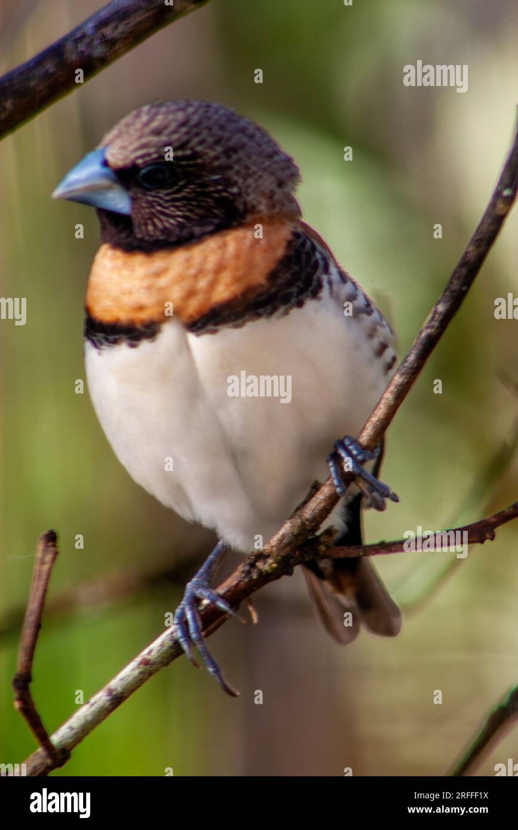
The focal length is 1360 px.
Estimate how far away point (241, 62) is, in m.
0.25
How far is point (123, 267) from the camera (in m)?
0.23
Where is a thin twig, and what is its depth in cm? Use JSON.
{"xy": [29, 646], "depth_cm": 18.4}
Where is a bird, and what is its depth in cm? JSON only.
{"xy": [230, 349], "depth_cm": 21.8}
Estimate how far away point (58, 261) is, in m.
0.26
